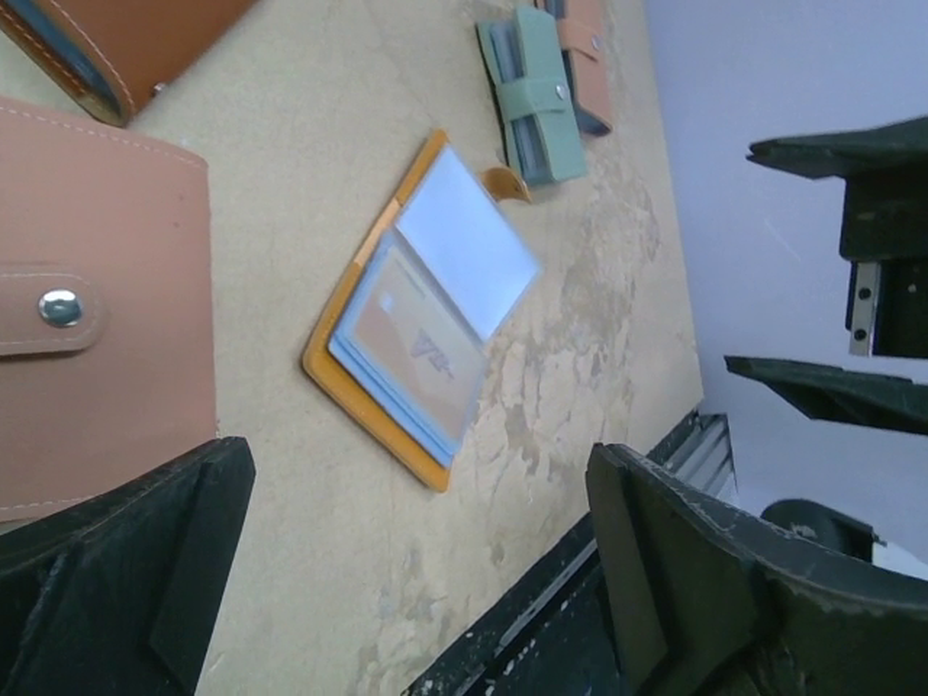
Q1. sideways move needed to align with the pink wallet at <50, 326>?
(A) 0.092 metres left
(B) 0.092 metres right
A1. A

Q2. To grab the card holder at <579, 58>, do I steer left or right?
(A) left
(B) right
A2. B

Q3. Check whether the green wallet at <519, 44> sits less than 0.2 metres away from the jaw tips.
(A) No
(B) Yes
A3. A

